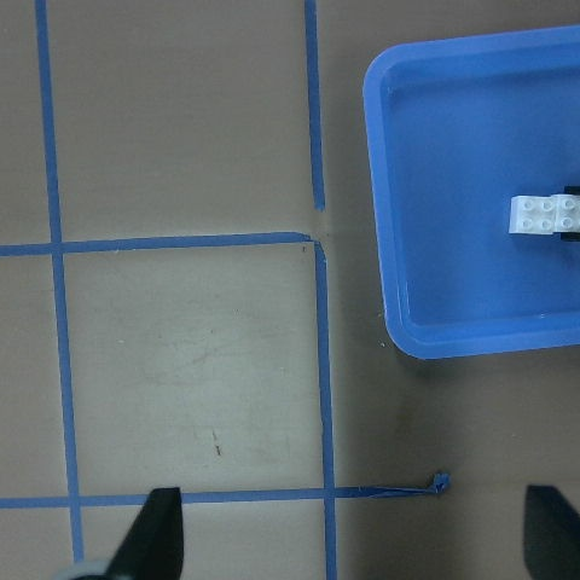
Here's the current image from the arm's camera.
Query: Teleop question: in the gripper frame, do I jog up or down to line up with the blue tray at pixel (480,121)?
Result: You'd move up.
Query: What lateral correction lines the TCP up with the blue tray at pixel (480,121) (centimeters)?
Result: From here, 13.7 cm to the right.
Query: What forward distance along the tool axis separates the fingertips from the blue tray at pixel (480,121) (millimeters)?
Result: I'd say 357 mm.
